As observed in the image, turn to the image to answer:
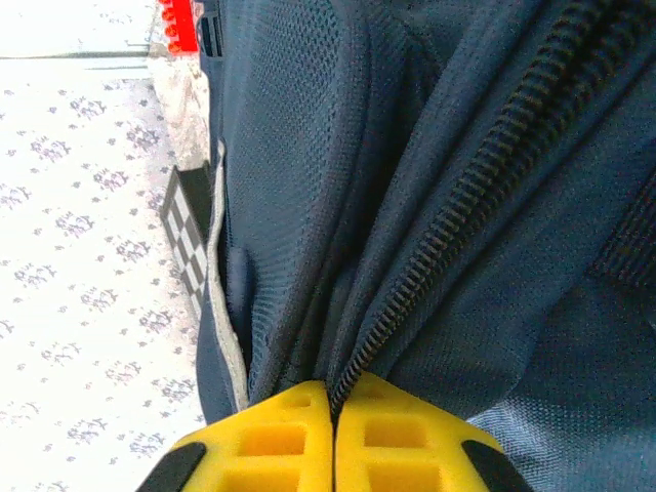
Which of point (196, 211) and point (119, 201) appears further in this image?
point (119, 201)

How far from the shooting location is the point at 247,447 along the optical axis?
0.07m

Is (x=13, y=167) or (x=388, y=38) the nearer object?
(x=388, y=38)

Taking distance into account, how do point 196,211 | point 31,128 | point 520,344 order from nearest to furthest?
point 520,344
point 196,211
point 31,128

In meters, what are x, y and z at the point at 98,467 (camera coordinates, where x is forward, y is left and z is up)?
(0.564, 0.328, -0.316)

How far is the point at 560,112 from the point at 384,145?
2.9 centimetres

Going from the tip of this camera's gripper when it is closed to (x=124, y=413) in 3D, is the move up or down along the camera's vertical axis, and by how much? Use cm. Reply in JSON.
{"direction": "down", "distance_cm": 21.3}

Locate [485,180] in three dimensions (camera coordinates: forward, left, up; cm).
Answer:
(6.4, -2.5, 1.1)

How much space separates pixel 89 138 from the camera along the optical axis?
0.61 meters

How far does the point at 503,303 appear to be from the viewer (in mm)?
80

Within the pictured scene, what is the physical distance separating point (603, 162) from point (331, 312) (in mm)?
56

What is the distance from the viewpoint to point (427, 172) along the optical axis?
0.220ft

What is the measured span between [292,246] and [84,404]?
2.076 ft

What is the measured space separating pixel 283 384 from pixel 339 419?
0.02 meters

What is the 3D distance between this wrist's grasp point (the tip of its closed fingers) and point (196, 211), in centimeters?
43.7

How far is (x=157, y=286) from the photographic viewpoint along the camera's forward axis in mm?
635

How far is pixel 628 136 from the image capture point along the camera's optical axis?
6.5cm

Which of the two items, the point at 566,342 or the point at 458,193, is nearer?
the point at 458,193

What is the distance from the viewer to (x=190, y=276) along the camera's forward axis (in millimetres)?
585

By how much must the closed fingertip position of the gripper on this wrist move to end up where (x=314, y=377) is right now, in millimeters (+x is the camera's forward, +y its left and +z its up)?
(-5, 4, 6)

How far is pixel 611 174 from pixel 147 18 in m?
0.68

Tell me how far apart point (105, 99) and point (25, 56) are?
0.11 meters

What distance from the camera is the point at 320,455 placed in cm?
6.0

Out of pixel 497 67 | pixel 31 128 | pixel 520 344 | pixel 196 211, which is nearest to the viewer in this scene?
pixel 497 67

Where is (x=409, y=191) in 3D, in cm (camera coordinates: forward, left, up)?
(6.9, -1.4, 0.9)

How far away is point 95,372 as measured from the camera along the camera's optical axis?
57.8 cm

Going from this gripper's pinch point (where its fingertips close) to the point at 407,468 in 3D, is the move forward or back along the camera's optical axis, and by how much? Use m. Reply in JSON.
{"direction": "back", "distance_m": 0.035}
